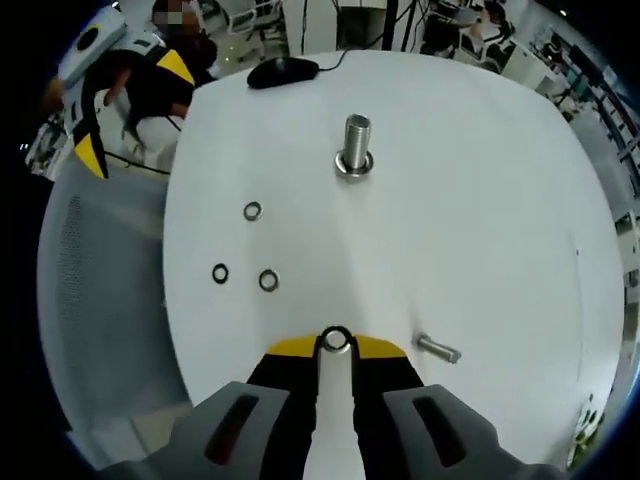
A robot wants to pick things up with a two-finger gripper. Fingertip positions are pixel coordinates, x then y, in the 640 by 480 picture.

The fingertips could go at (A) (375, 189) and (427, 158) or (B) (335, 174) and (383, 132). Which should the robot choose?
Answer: B

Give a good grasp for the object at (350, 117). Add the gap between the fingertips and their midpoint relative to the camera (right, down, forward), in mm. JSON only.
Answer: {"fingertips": [[325, 147], [385, 153]], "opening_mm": 50, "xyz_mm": [23, -78, 162]}

